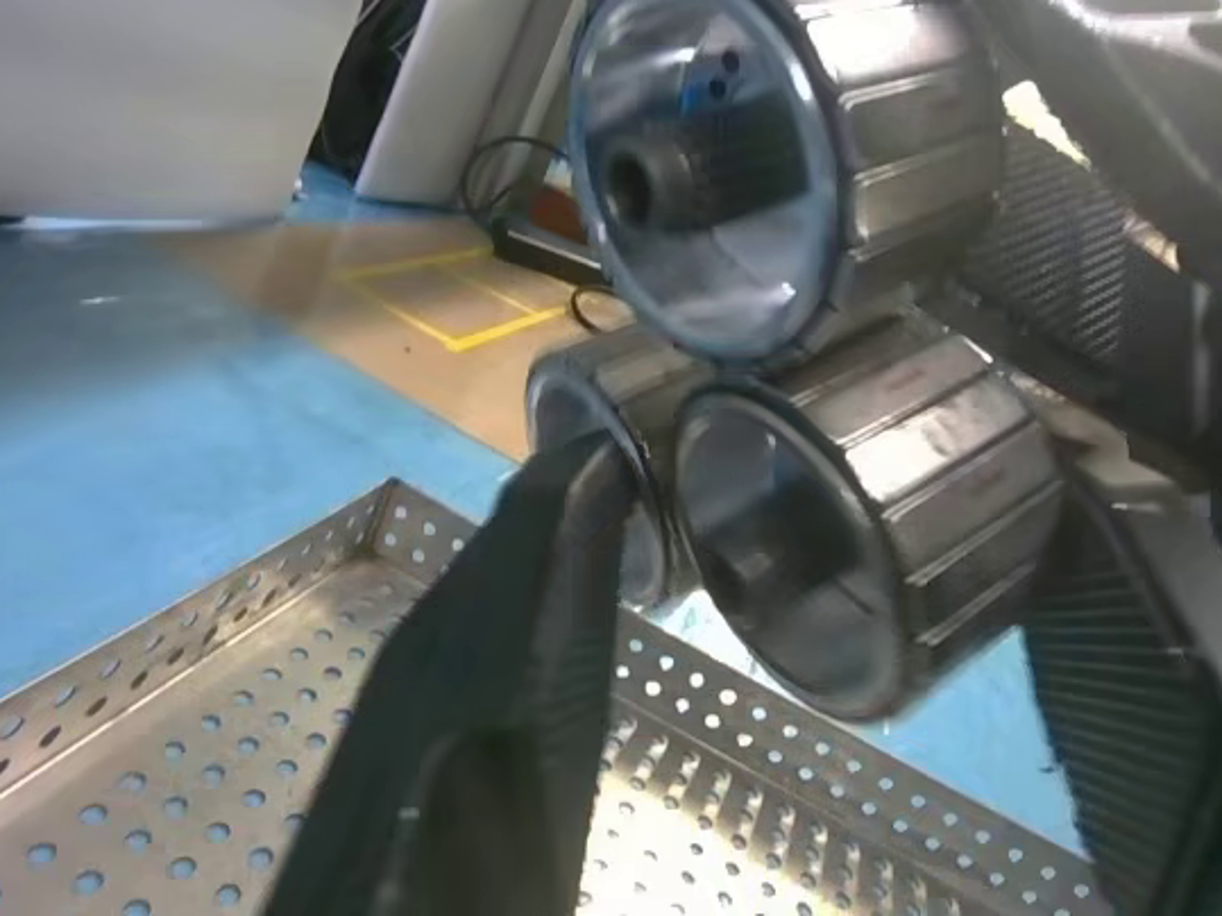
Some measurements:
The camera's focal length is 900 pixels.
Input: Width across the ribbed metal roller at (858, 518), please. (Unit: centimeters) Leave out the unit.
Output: 3.7
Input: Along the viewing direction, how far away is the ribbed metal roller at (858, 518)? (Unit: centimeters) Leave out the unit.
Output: 7.4
